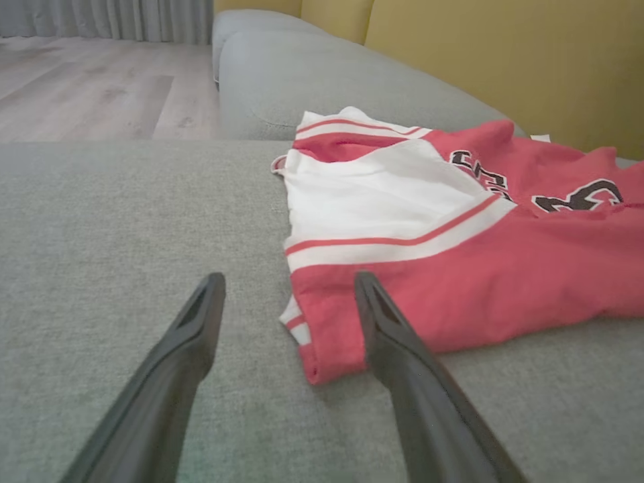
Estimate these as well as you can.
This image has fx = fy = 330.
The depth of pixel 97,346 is 112mm.
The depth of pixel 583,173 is 302mm.
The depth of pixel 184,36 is 2901mm.
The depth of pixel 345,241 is 155mm.
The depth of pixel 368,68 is 775mm.
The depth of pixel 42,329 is 113mm.
